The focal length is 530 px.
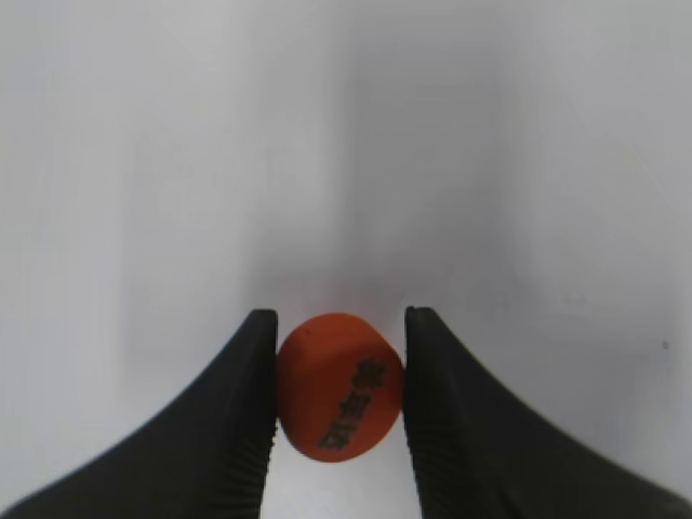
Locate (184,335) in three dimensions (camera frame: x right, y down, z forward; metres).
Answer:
(-0.040, 0.023, 0.129)

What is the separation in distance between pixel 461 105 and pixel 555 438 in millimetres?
79

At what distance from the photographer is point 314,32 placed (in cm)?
12.8

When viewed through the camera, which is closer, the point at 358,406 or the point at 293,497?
the point at 358,406

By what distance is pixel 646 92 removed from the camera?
0.404ft

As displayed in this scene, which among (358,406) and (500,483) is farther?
(358,406)

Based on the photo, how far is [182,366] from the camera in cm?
12.9

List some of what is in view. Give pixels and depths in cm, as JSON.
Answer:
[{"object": "small orange cap", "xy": [337, 385], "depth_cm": 10.2}]

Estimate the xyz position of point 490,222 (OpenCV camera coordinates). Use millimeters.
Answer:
(33, -4, 125)

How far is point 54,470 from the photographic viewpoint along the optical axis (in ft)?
0.428

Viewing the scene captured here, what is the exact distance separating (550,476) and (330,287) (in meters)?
0.072

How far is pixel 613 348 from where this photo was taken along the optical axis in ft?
0.401

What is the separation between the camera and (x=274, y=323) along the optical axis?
10.8 cm

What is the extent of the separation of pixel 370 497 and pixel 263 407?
0.045 meters

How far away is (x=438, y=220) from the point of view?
125 mm

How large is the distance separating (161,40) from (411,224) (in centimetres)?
7.6

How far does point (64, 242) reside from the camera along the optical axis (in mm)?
131

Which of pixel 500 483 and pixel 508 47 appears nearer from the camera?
pixel 500 483
